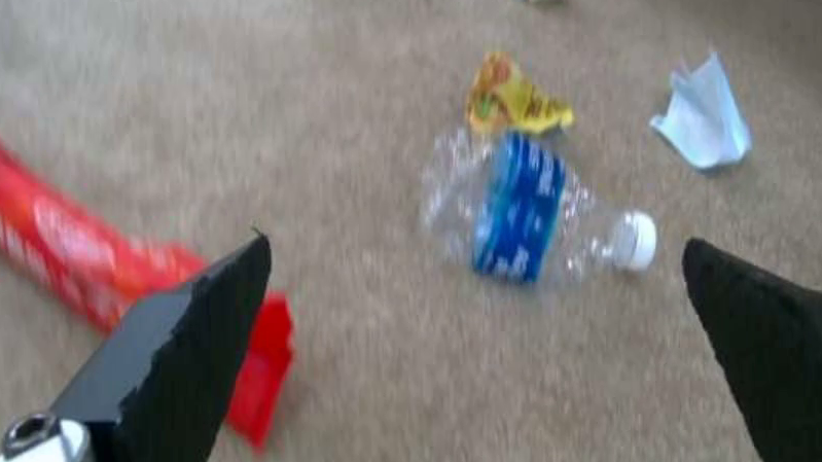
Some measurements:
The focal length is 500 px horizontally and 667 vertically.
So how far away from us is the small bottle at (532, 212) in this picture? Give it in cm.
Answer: Around 31 centimeters.
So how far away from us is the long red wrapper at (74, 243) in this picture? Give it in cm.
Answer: Around 24 centimeters.
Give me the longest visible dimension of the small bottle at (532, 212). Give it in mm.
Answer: close to 162 millimeters
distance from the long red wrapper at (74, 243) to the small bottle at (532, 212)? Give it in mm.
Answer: Close to 248 millimeters.
